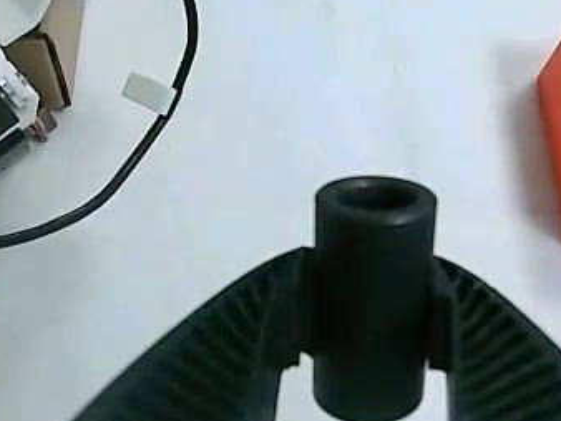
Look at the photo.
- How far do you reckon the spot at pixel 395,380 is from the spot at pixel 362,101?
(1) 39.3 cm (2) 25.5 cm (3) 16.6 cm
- 2
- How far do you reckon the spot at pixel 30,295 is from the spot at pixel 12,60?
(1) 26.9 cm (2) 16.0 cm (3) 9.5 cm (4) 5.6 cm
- 3
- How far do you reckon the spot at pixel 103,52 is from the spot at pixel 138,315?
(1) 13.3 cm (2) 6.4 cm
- 1
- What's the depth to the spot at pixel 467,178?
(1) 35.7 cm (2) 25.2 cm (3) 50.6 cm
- 1
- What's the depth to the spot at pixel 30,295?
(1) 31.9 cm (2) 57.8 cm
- 1
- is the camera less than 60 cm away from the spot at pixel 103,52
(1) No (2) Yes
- 2
